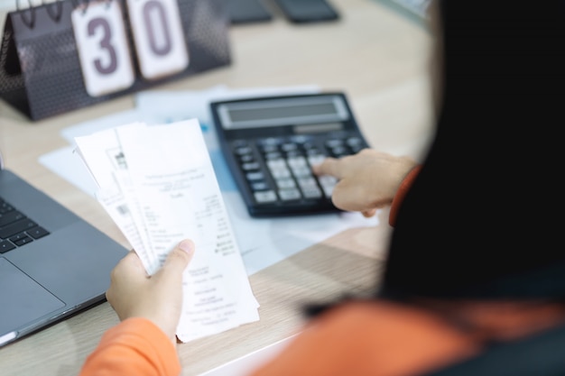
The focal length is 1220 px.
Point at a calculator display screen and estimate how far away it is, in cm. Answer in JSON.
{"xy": [282, 112], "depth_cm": 127.1}
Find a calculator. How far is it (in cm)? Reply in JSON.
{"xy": [284, 150], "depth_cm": 121.9}
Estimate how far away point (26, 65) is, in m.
1.266
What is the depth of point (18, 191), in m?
1.166
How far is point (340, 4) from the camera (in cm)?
160.3
